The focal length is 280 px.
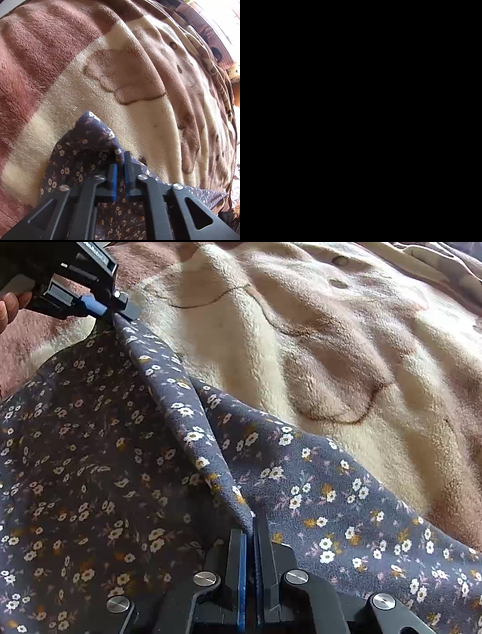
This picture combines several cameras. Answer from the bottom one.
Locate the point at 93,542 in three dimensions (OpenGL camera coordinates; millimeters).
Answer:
(-94, -64, -149)

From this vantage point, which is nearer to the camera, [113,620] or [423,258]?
[113,620]

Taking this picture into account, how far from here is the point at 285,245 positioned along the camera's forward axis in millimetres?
419

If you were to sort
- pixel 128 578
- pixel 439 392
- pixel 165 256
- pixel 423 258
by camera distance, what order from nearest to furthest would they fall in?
pixel 128 578 → pixel 439 392 → pixel 165 256 → pixel 423 258

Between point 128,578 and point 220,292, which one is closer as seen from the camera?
point 128,578

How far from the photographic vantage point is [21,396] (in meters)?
0.200

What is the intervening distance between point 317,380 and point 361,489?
0.397 ft

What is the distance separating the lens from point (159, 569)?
12.9 cm

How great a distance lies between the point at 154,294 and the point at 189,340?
0.378 ft

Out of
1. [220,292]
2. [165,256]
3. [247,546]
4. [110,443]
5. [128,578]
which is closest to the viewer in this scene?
[247,546]

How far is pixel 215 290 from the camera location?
1.035 feet

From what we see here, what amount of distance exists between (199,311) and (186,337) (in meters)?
0.053

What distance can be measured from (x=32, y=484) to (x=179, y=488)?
0.411 feet

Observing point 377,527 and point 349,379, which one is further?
point 349,379

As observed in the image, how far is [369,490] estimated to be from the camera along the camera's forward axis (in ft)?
0.479

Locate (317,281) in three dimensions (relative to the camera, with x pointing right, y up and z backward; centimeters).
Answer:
(11.2, 23.3, -35.7)

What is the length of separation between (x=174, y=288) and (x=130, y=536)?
1.062 feet

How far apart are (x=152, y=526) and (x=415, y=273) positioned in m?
0.698

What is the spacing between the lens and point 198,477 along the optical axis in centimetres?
16.7

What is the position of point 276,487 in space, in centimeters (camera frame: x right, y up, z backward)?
(1.9, -2.7, -14.7)

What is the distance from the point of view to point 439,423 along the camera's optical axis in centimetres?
20.1

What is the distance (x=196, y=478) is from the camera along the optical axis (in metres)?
0.167

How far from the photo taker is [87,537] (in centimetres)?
15.2
